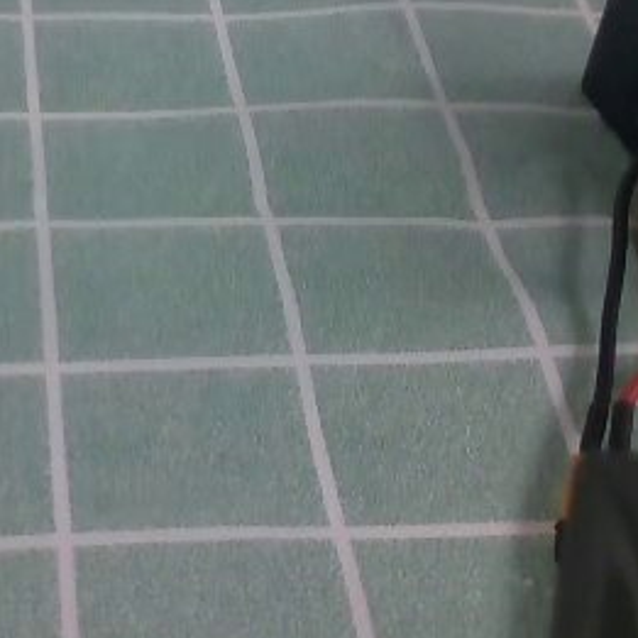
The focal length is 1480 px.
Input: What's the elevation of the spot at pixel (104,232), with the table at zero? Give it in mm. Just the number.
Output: 0
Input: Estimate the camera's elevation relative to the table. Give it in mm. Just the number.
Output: 209
